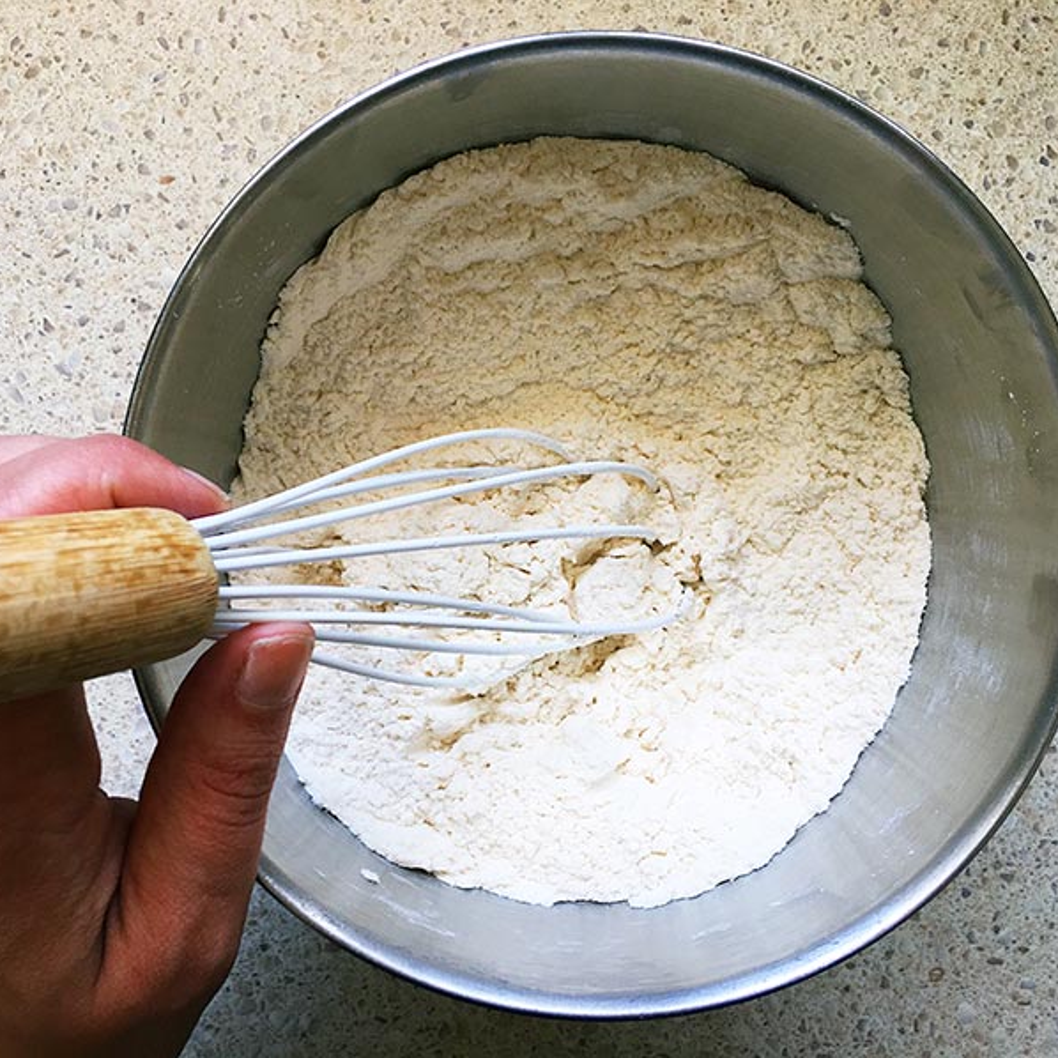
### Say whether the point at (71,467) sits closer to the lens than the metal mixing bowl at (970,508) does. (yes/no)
yes

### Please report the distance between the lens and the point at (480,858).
467 mm

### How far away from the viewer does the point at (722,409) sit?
489 mm

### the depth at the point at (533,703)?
482 mm

